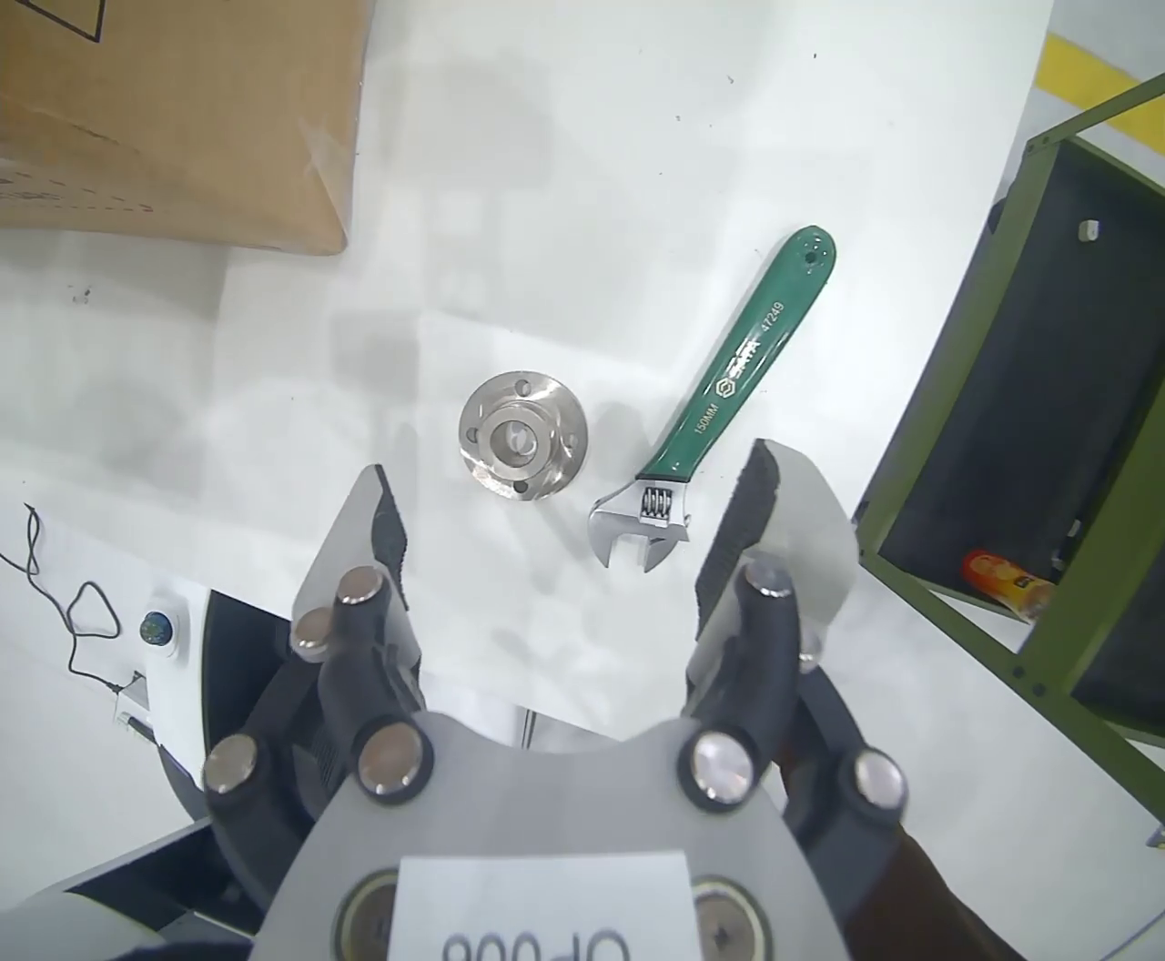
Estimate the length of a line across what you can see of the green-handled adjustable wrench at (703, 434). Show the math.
Real span ~ 13.3 cm
Edges: (632, 534), (835, 253)
Apparent span = sqrt((835 - 632)**2 + (534 - 253)**2) = 347 px
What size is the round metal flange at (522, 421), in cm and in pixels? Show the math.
Real span ~ 5.5 cm
Edges: (522, 371), (522, 500)
Apparent span = 500 - 371 = 129 px
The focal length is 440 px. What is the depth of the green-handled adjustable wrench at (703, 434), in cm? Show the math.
Distance from the camera = focal length * real span / apparent span = 440 * 13.3 / 347 = 16.9 cm
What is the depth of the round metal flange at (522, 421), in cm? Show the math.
Distance from the camera = focal length * real span / apparent span = 440 * 5.5 / 129 = 18.8 cm
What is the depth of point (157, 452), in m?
0.222
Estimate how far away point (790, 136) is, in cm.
15.5
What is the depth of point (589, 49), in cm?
15.7
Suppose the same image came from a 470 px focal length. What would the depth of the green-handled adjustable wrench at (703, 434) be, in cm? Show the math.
Distance from the camera = focal length * real span / apparent span = 470 * 13.3 / 347 = 18.0 cm
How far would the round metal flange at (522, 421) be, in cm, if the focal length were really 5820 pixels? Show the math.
Distance from the camera = focal length * real span / apparent span = 5820 * 5.5 / 129 = 248.1 cm
